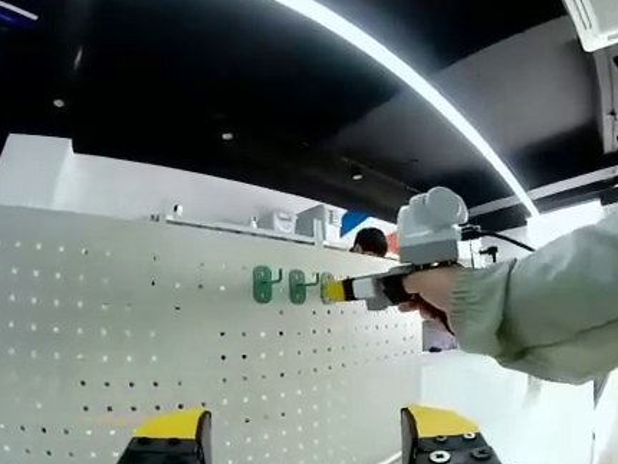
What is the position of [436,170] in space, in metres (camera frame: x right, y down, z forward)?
(1.635, -0.832, 3.656)

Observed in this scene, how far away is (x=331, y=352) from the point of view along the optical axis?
39.0 cm

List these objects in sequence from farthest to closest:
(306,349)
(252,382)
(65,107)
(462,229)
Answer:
(65,107)
(306,349)
(252,382)
(462,229)

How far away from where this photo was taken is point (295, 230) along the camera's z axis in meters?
3.136

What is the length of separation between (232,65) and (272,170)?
1359mm

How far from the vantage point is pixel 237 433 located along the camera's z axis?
0.281 metres

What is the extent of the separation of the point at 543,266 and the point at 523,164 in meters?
4.368

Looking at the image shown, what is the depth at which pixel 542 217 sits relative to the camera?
4.473 metres

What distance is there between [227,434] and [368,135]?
307.0 centimetres

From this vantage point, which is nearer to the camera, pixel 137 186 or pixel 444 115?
pixel 444 115

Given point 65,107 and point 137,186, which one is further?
point 137,186

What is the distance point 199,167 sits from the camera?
116.82 inches

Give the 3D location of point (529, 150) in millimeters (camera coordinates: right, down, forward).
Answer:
(2837, -1161, 3092)

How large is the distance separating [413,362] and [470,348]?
1.024ft

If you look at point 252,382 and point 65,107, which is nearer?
point 252,382

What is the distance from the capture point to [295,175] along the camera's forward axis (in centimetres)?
338.9

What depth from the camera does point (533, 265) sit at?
0.641 feet

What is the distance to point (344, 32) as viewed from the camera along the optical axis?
4.873 feet

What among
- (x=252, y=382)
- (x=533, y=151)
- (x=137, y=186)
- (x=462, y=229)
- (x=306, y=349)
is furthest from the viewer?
(x=533, y=151)

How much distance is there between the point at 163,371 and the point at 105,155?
2995mm

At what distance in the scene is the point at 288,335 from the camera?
35.6 cm

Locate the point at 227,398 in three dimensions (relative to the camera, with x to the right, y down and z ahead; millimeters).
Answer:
(-89, 180, 288)

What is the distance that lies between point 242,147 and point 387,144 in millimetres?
1520
